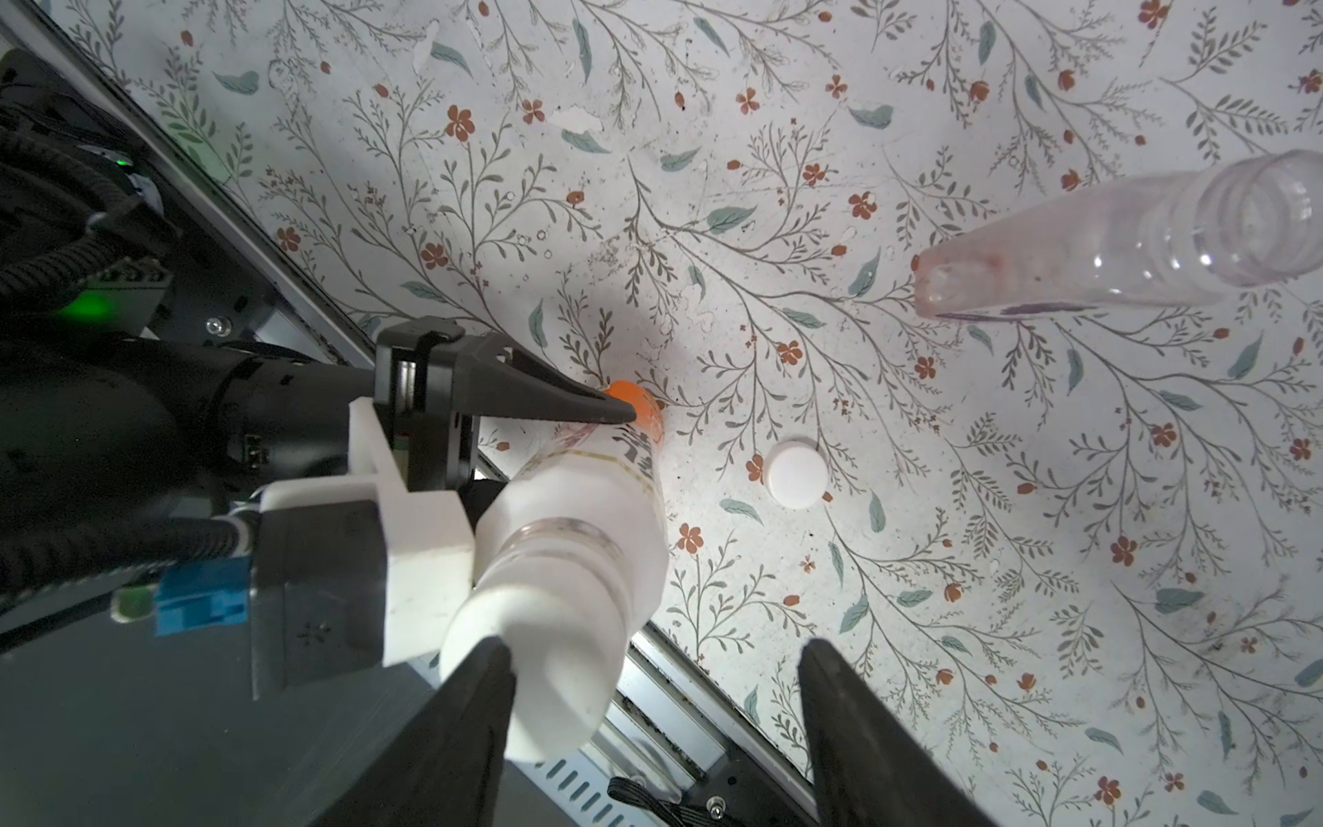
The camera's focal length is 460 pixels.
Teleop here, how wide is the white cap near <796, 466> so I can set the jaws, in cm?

To grasp the white cap near <796, 466>, the gripper must open about 4.0cm.

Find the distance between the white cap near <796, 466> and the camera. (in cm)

In camera coordinates, the white cap near <796, 466> has a depth of 29.3cm.

